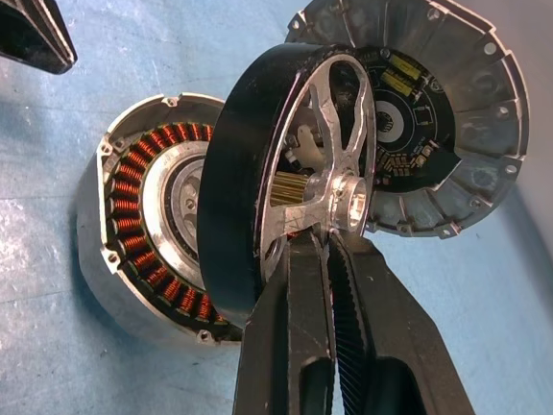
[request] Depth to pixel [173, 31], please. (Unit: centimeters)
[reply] Depth: 20.2 centimeters.
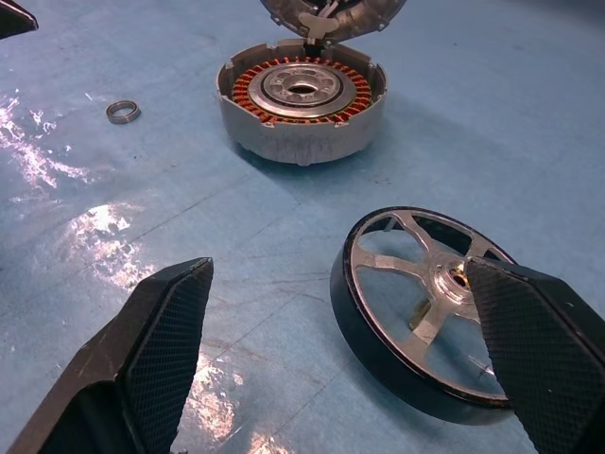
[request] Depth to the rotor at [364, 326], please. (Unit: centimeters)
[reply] Depth: 11.7 centimeters.
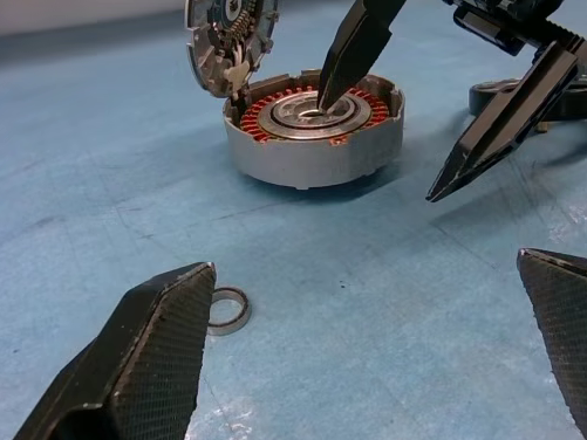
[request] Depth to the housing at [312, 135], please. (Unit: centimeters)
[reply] Depth: 22.1 centimeters.
